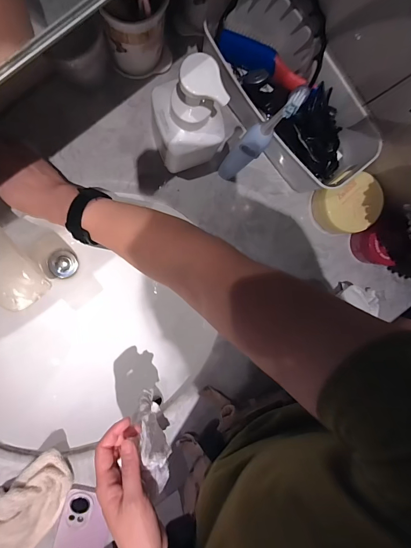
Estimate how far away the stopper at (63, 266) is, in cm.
61.7
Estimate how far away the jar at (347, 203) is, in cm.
46.5
